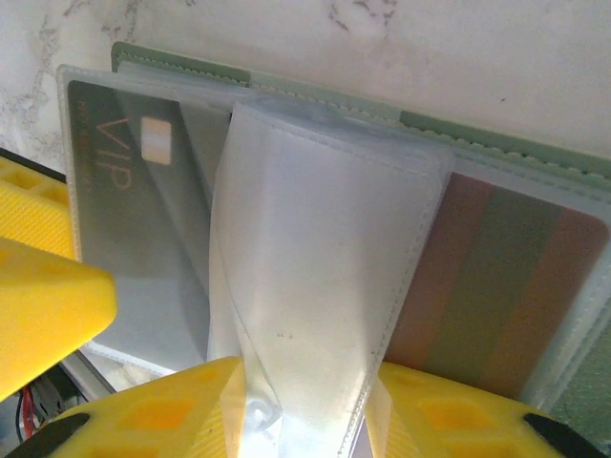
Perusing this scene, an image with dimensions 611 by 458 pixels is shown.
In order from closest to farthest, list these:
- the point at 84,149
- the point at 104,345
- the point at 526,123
the point at 526,123, the point at 84,149, the point at 104,345

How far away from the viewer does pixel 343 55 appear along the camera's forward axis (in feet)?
0.270

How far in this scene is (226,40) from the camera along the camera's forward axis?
101 mm

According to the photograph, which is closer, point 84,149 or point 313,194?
point 313,194

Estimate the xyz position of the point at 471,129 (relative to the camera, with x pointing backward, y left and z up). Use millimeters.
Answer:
(-70, -31, 19)

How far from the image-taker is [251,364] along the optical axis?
0.098 m

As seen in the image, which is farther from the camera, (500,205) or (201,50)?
(201,50)

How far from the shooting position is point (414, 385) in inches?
2.93

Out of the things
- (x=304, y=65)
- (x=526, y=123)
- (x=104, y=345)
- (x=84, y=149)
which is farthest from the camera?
(x=104, y=345)

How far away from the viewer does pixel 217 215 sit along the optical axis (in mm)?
98

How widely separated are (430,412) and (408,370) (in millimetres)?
13

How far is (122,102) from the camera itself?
0.104 metres

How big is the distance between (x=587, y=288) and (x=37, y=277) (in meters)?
0.111

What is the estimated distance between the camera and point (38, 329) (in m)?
0.083

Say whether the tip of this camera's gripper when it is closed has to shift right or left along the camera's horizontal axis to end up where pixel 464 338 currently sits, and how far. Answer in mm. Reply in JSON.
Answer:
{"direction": "right", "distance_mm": 33}

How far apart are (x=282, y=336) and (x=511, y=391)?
5.1 centimetres

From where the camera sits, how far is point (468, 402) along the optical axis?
0.227ft

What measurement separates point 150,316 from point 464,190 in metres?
0.109

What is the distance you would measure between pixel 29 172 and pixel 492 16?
14.0 cm

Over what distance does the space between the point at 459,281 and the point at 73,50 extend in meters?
0.168

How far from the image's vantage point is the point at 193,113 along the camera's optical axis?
9.6 cm

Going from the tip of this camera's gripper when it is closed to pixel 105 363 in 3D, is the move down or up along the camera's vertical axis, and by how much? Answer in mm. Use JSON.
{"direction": "down", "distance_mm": 42}

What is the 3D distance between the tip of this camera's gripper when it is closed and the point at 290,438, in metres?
0.021

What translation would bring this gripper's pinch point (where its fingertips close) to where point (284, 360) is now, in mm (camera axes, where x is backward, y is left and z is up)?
(0, 6, 4)

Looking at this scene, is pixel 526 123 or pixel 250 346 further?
pixel 250 346

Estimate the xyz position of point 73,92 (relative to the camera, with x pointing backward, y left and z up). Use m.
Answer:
(-0.108, 0.067, 0.041)

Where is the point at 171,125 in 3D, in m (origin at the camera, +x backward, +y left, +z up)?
(-0.100, 0.036, 0.028)
